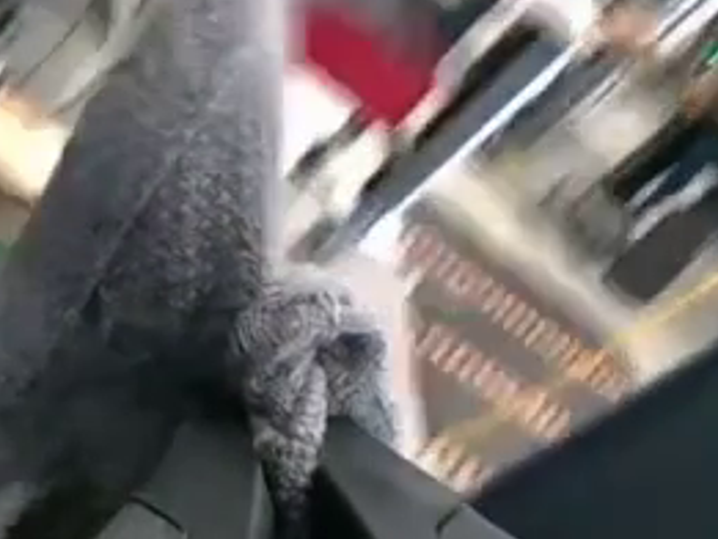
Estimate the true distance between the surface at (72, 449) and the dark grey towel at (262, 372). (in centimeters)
2.9 cm
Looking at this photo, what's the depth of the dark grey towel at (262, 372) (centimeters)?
9.9 cm
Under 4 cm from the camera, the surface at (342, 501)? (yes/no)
no
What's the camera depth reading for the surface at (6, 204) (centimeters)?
58.2 cm
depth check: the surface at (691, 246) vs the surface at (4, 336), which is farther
the surface at (691, 246)
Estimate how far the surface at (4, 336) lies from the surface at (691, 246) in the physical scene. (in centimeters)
421.2 cm
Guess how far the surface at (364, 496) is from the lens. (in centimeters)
7.7 cm
